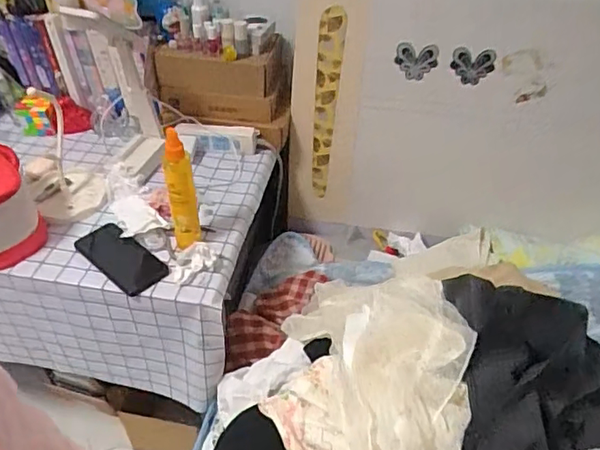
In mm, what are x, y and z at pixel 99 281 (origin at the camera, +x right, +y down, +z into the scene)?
(-307, 86, 823)

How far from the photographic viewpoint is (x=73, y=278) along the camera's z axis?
0.827m

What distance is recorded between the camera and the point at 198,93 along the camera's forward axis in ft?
3.511

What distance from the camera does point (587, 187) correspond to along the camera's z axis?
1.115 meters

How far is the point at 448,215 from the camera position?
121.0cm

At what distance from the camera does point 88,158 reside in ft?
3.429

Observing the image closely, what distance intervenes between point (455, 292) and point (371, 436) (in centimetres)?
20.4

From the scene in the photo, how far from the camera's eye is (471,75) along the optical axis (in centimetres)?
101.0

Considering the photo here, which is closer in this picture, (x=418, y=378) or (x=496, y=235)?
(x=418, y=378)

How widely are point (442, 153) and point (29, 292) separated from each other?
813 millimetres

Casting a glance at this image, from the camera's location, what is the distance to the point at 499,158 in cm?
111.8

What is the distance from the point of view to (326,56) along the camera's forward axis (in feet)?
3.392

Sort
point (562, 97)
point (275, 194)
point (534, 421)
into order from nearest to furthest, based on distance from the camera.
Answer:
point (534, 421)
point (562, 97)
point (275, 194)

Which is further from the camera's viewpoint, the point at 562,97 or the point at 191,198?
the point at 562,97

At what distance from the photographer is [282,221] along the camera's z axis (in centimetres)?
127.2

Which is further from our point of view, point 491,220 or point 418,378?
point 491,220

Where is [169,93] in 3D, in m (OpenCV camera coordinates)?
(-0.269, -0.271, 1.105)

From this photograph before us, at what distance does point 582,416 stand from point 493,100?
23.03 inches

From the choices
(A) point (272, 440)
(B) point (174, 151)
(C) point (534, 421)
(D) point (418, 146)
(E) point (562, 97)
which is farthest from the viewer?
(D) point (418, 146)

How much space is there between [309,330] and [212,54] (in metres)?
0.546

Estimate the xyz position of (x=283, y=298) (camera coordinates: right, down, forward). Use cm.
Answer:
(-3.2, 14.3, 103.5)

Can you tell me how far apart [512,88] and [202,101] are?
23.76 inches

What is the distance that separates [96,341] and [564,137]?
95.5 centimetres
